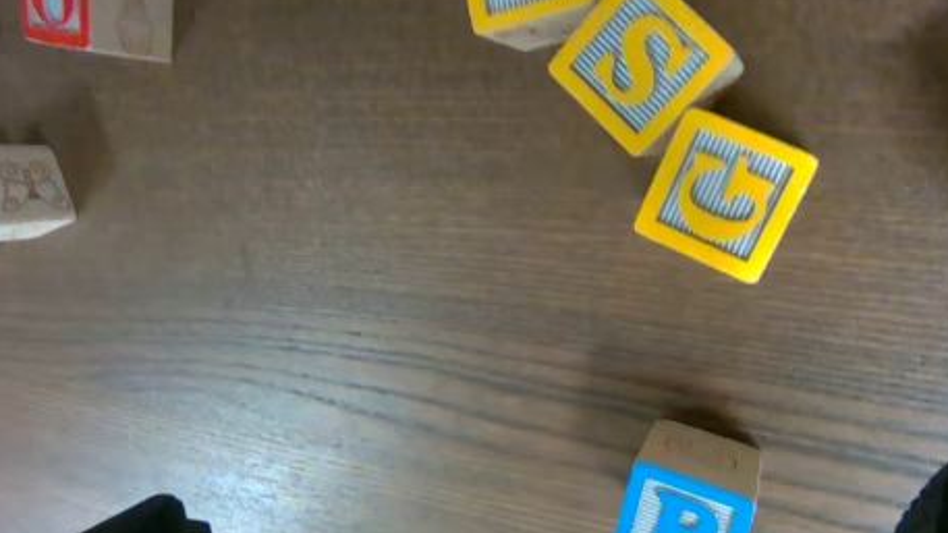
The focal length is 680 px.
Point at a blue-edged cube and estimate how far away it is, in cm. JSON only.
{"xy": [689, 500], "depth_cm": 16.2}
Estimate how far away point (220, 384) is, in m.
0.255
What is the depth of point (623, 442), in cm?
19.9
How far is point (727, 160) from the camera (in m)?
0.145
